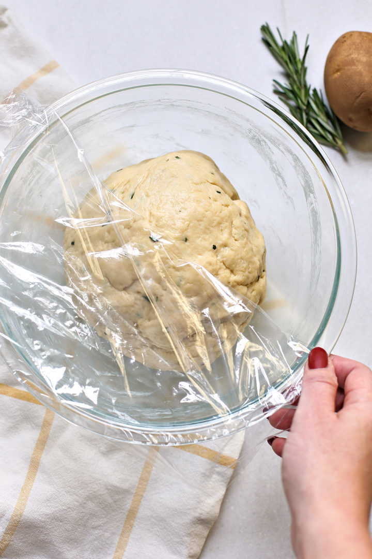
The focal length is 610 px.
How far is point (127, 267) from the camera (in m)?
0.423
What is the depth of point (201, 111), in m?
0.499
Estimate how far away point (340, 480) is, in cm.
37.1
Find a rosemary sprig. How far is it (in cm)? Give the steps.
Pixel: (302, 90)
Edge pixels: (266, 23), (343, 153)
Size in pixels = √((343 − 266)² + (153 − 23)²) = 151 px
True size ≈ 13.7 cm
Depth = focal length × true size ÷ size in pixels = 610 × 13.7 ÷ 151 = 55.3 cm
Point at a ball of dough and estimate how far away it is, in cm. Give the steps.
Pixel: (165, 261)
Edge pixels: (156, 158), (175, 369)
Size in pixels = √((175 − 156)² + (369 − 158)²) = 212 px
True size ≈ 15.0 cm
Depth = focal length × true size ÷ size in pixels = 610 × 15.0 ÷ 212 = 43.2 cm
